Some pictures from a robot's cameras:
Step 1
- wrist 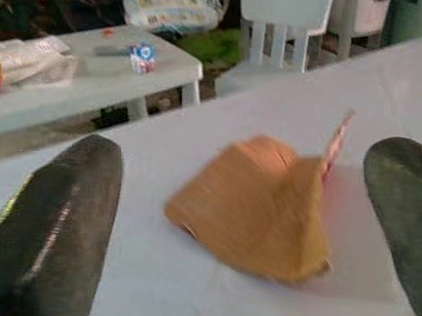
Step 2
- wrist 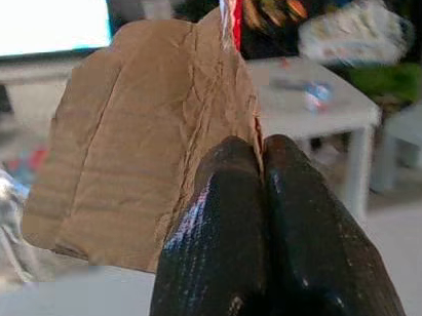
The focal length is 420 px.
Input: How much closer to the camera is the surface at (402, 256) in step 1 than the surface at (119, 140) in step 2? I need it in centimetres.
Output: 6.0 cm
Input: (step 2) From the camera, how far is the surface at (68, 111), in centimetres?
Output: Approx. 15.5 cm
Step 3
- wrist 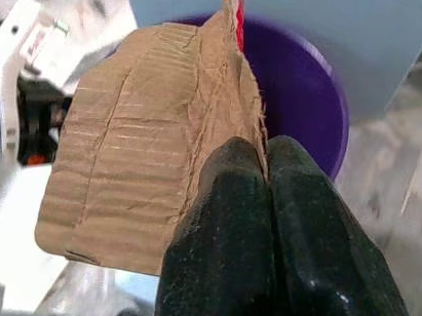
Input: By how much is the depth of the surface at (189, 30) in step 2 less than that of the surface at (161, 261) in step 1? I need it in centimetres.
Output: 4.1 cm
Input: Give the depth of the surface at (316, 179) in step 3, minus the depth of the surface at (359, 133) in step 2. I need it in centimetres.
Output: -110.6 cm
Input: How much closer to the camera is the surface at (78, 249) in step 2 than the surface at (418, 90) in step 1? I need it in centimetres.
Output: 27.1 cm
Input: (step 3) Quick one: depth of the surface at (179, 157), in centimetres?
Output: Approx. 14.7 cm
